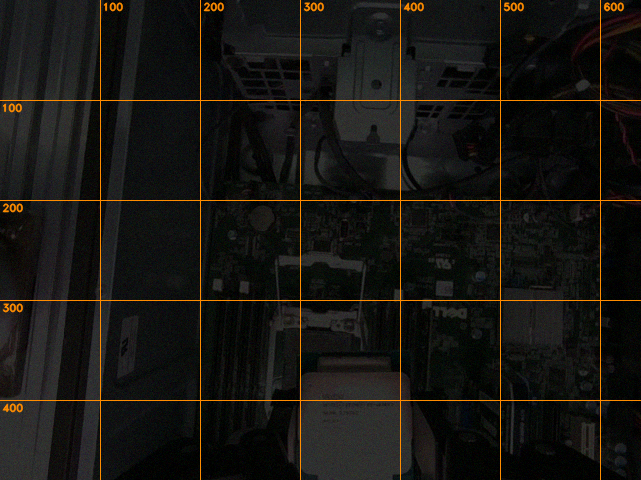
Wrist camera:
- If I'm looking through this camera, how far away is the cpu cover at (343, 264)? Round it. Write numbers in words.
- thirty-one centimetres
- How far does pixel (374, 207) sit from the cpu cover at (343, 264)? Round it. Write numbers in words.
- five centimetres
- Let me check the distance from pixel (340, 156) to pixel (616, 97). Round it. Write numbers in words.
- sixteen centimetres
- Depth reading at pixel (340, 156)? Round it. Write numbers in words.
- twenty-five centimetres
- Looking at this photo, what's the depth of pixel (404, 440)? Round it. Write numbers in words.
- fourteen centimetres
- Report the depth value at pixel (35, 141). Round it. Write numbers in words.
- thirty-six centimetres
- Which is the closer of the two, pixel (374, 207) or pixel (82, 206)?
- pixel (82, 206)
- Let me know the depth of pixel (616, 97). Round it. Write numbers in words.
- twenty-two centimetres
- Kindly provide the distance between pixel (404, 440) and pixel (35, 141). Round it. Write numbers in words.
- forty centimetres
